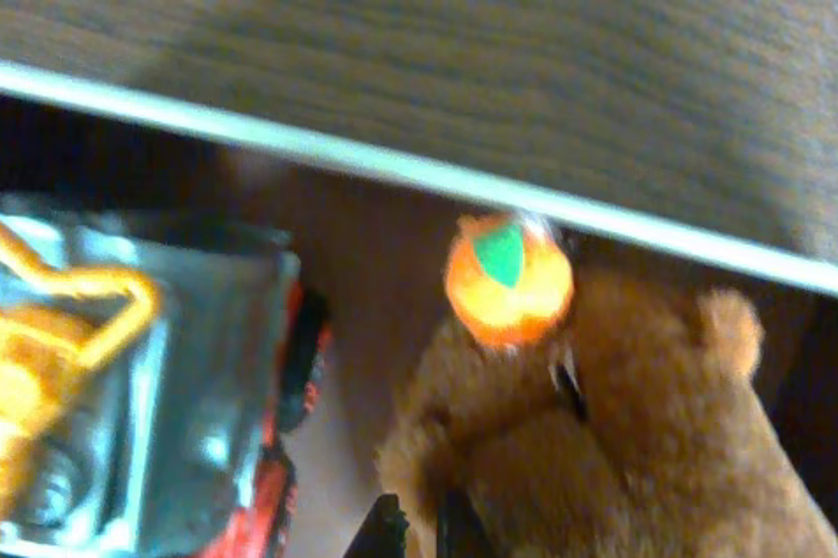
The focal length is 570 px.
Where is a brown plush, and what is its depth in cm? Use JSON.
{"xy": [659, 528], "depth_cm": 8.8}
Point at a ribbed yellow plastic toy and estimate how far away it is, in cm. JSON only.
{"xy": [41, 351], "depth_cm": 6.9}
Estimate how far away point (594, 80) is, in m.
0.14
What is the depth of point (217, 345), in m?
0.09
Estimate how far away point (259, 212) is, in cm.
14.1
